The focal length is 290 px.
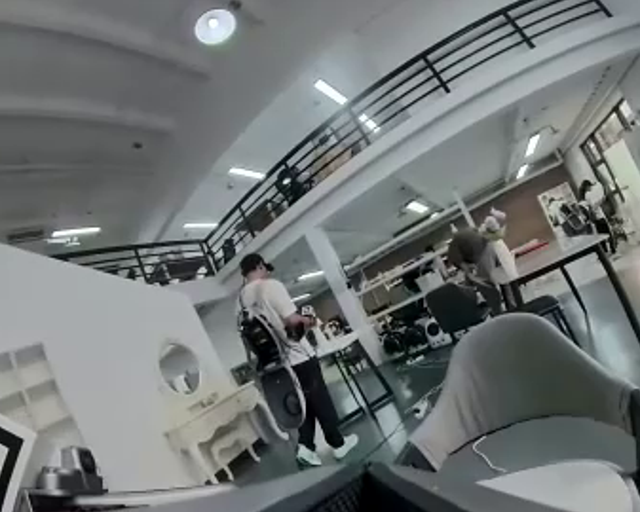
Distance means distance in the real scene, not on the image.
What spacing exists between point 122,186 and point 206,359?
4.53 m

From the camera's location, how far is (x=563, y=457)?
27.63 inches

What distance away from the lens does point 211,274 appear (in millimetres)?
6169

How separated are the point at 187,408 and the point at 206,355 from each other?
0.72 metres

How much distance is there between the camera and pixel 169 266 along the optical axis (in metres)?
5.70

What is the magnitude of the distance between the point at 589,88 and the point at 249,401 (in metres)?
6.51

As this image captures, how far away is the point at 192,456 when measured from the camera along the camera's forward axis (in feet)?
6.82

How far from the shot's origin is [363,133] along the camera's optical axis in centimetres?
414.5

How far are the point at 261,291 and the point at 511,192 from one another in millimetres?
5694

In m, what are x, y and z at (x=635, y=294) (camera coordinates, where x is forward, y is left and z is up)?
(1.612, -2.737, -0.174)

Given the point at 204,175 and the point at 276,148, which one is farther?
the point at 276,148

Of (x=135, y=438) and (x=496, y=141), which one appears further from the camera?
(x=496, y=141)

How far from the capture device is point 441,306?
7.173 feet

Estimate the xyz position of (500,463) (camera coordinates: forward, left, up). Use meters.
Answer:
(0.894, -0.791, -0.911)

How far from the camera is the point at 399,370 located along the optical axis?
3.17 meters

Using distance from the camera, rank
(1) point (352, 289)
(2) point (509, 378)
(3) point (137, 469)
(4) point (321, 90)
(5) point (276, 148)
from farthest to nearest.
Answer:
(5) point (276, 148) → (4) point (321, 90) → (1) point (352, 289) → (3) point (137, 469) → (2) point (509, 378)

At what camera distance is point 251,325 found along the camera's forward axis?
195.3 cm

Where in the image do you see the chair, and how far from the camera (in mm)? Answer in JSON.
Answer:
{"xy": [525, 376], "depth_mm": 507}
